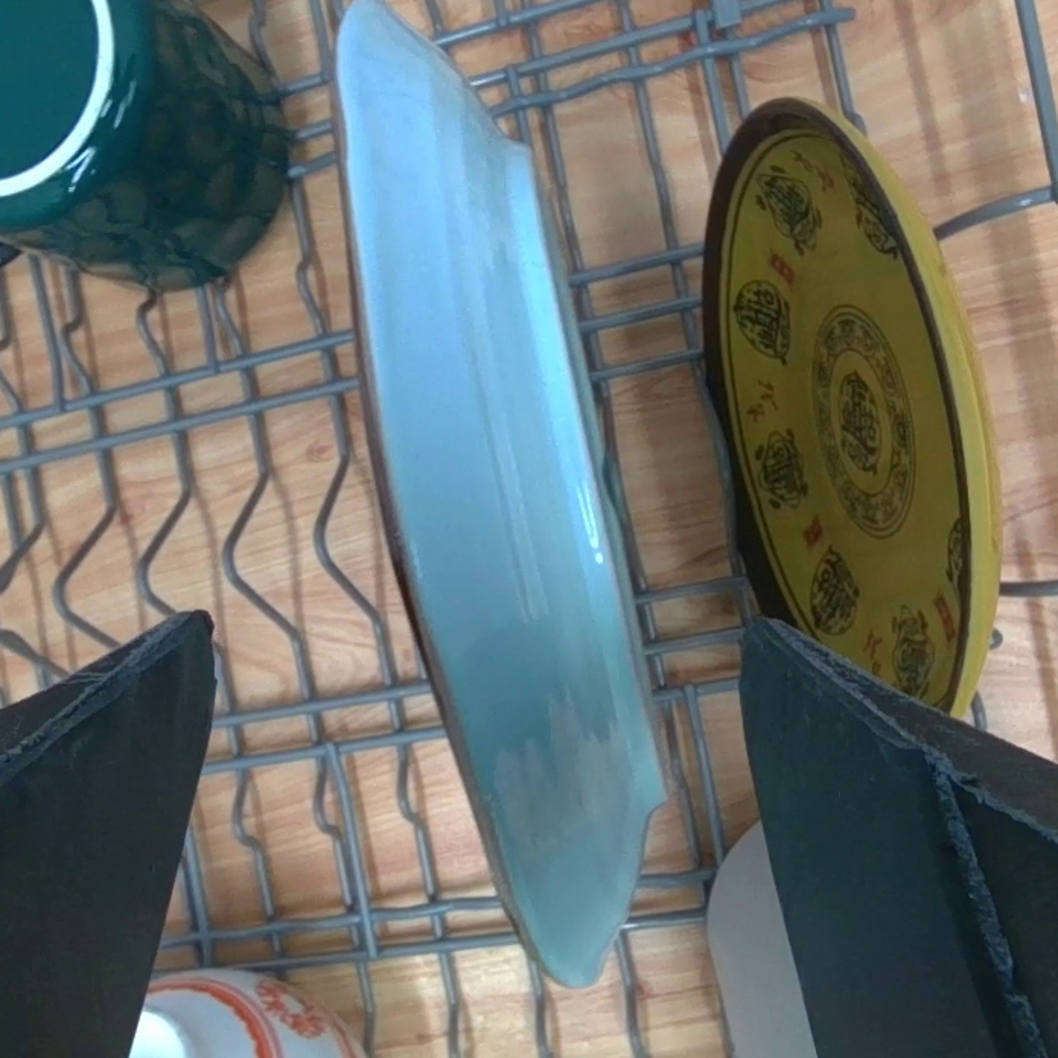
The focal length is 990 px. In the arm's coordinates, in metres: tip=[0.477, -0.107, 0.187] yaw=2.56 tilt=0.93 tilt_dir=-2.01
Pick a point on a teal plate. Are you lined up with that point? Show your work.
Teal plate: pixel (477, 419)
Spot straight below the gripper: (476, 645)
Error right in the image ≈ 0.004 m
Error up in the image ≈ 0.032 m
Image right, in the arm's axes = (cos(yaw), sin(yaw)) = (cos(2.56), sin(2.56)) = (-0.836, 0.549)
Image up, in the arm's axes = (-sin(yaw), cos(yaw)) = (-0.549, -0.836)
Move = error right * image right + error up * image up = 0.004 * (-0.836, 0.549) + 0.032 * (-0.549, -0.836) = (-0.021, -0.025) m
New position = tip + move = (0.477, -0.107) + (-0.021, -0.025) = (0.456, -0.132) m
Distance to move = sqrt((-0.021)^2 + (-0.025)^2) = 0.033 m
Lined up (within 0.02 m)? 0.033 >= 0.02, so no
